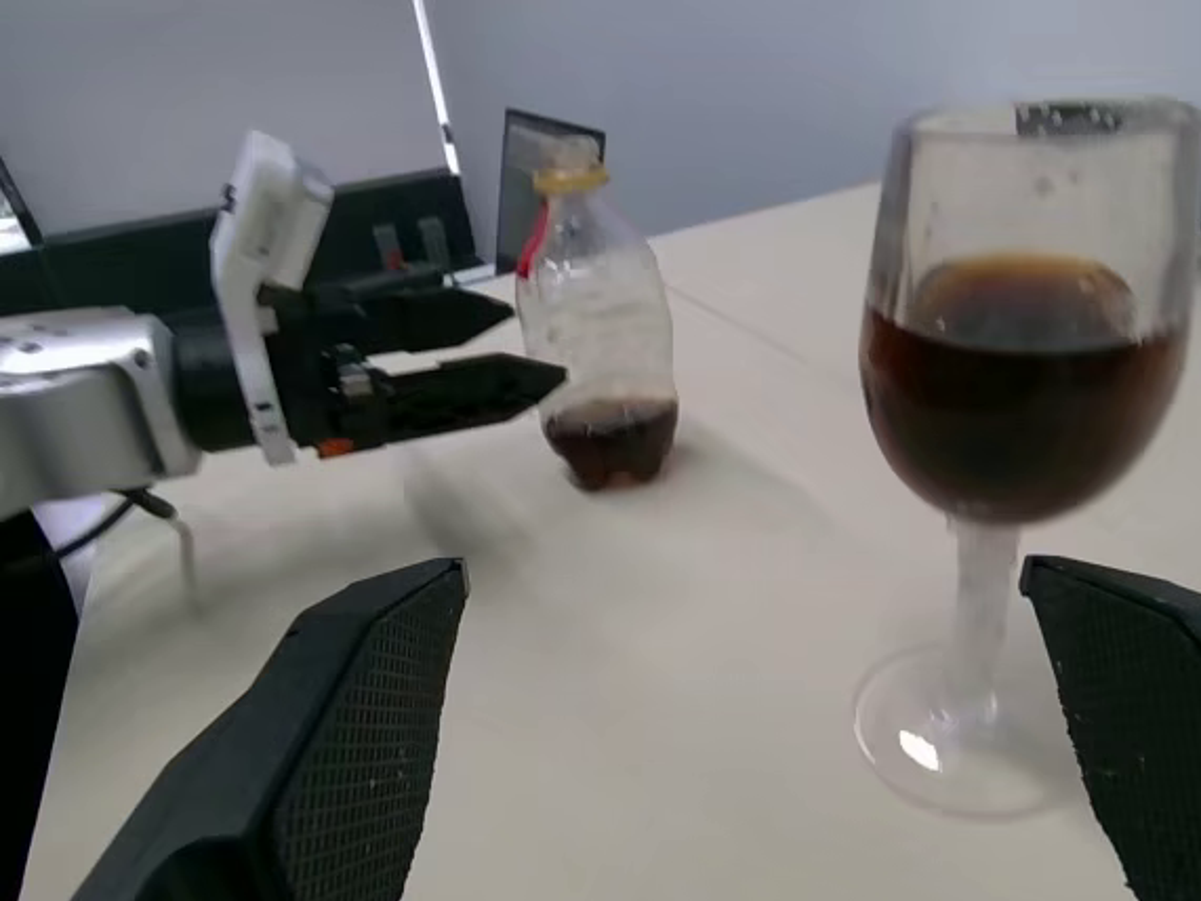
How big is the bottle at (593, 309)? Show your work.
Real size ≈ 16.3 cm
Endpoints: (559, 140), (628, 483)
Size in the image = √((628 − 559)² + (483 − 140)²) = 350 px
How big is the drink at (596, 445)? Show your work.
Real size ≈ 6.0 cm
Endpoints: (552, 445), (672, 445)
Size in the image = 672 − 552 = 120 px
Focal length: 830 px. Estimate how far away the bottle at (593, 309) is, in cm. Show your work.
Distance = focal length × real size / size in the image = 830 × 16.3 / 350 = 38.7 cm
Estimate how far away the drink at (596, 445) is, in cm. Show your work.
Distance = focal length × real size / size in the image = 830 × 6.0 / 120 = 41.5 cm
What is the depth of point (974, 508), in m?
0.206
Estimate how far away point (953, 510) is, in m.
0.212
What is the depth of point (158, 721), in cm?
32.2
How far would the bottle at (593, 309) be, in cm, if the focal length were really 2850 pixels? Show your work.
Distance = focal length × real size / size in the image = 2850 × 16.3 / 350 = 132.7 cm
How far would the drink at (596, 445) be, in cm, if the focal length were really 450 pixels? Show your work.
Distance = focal length × real size / size in the image = 450 × 6.0 / 120 = 22.5 cm
